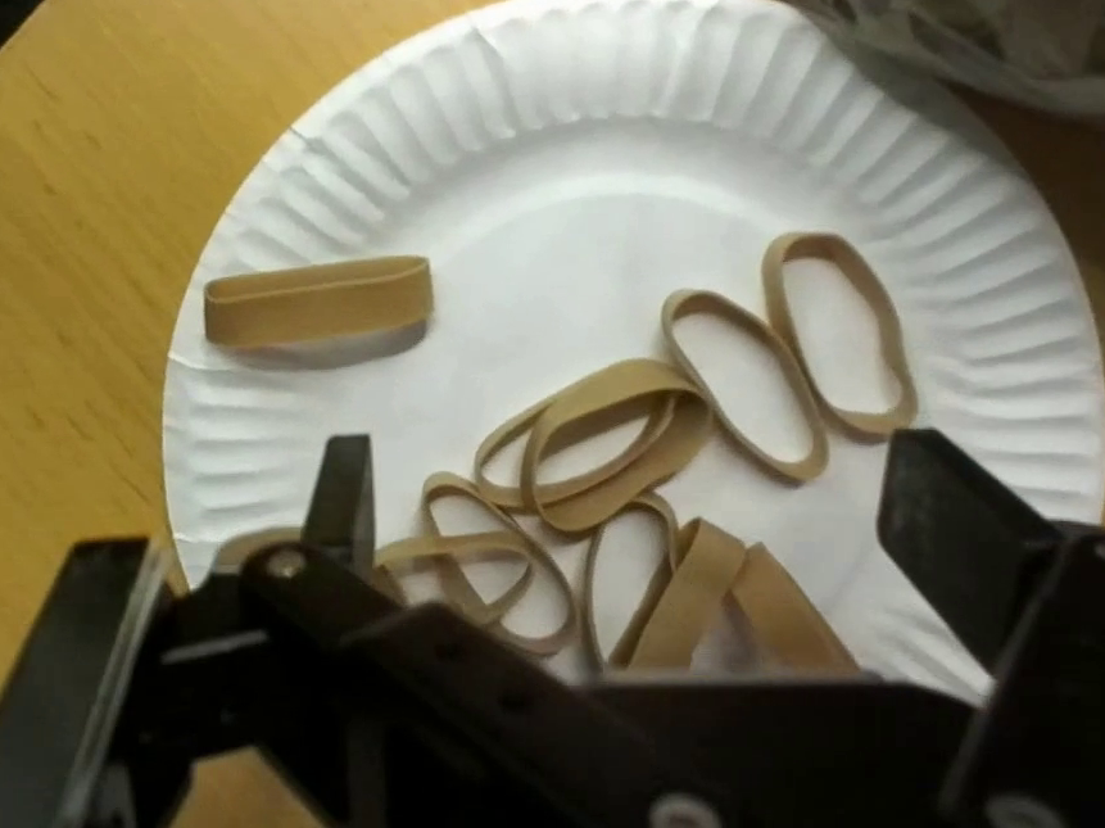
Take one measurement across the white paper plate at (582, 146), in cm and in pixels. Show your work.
Actual size ≈ 20.9 cm
Opposite edges: (185, 297), (1062, 239)
Apparent size = √((1062 - 185)² + (297 - 239)²) = 879 px
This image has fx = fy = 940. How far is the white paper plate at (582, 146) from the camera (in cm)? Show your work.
Distance = focal length × actual size / apparent size = 940 × 20.9 / 879 = 22.4 cm
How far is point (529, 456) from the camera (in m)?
0.236
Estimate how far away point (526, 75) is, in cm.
22.2
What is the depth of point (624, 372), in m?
0.236
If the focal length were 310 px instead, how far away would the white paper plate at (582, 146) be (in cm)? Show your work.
Distance = focal length × actual size / apparent size = 310 × 20.9 / 879 = 7.4 cm
